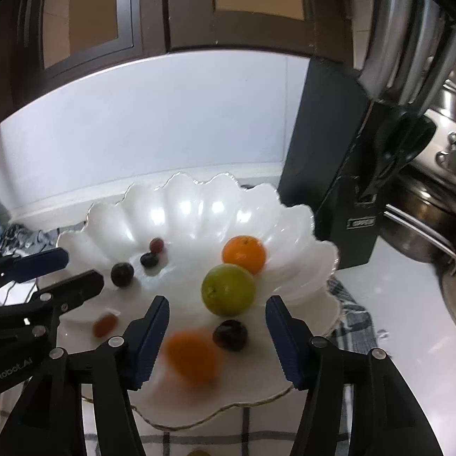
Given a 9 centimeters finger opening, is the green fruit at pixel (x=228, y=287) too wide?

no

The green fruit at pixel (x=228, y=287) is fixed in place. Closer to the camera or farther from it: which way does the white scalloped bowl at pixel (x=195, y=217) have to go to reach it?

closer

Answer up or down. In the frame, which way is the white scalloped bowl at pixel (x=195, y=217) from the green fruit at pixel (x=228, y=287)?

up

